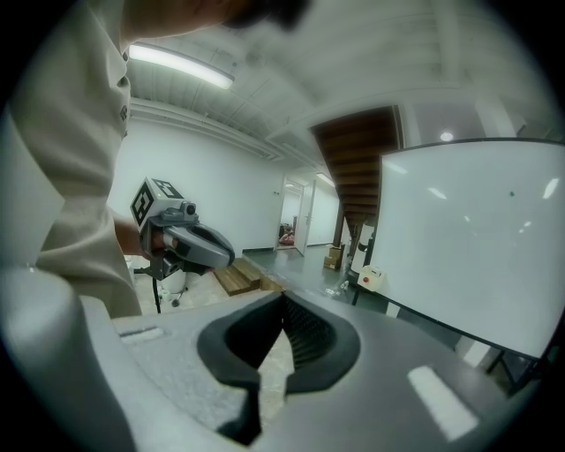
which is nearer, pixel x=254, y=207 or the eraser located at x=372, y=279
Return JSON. {"result": "eraser located at x=372, y=279"}
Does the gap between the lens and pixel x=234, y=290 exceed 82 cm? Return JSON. {"result": true}
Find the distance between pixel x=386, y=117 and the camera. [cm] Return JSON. {"result_cm": 119}
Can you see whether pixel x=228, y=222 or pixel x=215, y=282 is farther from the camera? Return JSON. {"result": "pixel x=228, y=222"}
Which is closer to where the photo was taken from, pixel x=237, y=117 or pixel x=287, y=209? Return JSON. {"result": "pixel x=237, y=117"}
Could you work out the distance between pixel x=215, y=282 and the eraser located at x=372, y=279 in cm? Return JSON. {"result_cm": 218}
